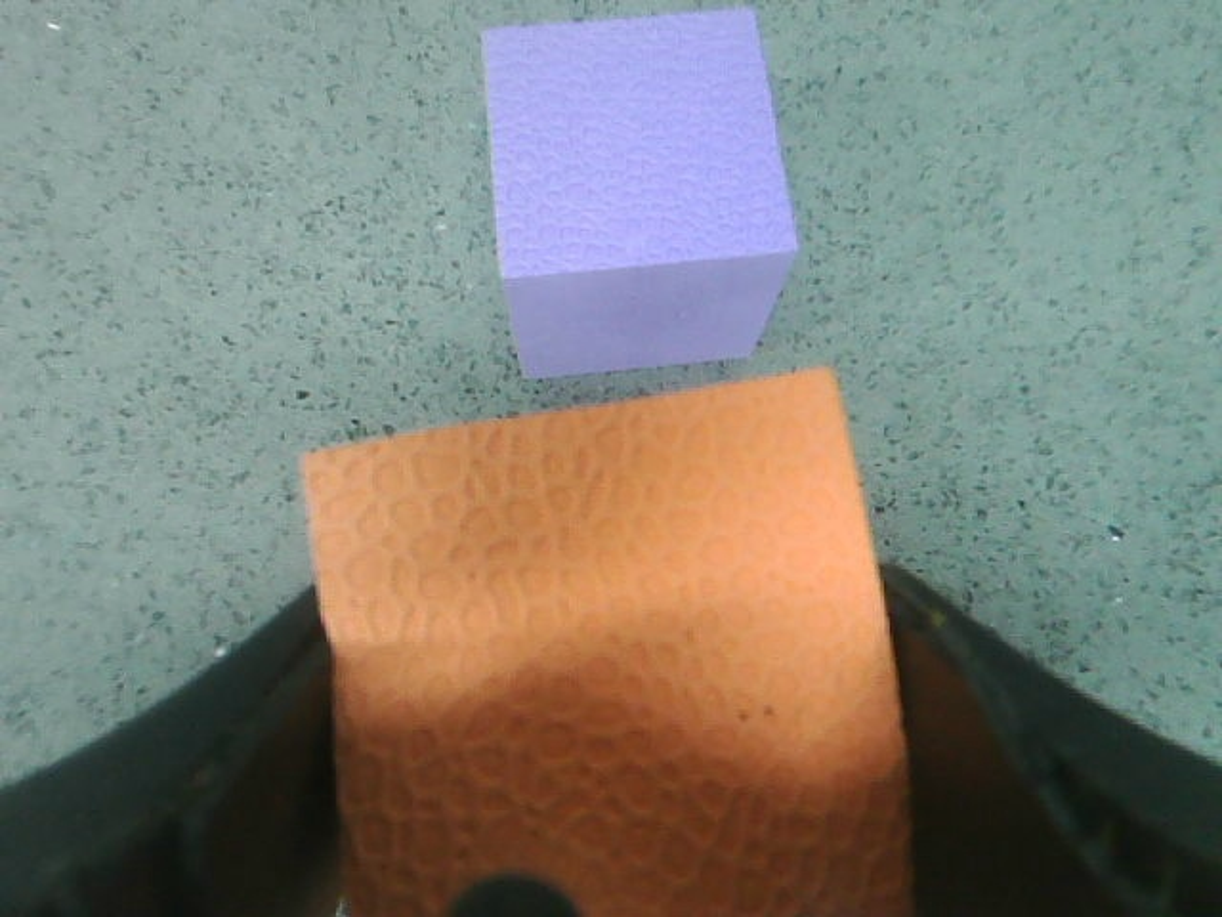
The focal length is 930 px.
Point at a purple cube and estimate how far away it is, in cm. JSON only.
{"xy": [646, 239], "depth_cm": 18.5}
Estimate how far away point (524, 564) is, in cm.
9.9
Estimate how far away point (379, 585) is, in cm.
9.7
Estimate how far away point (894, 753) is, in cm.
9.7
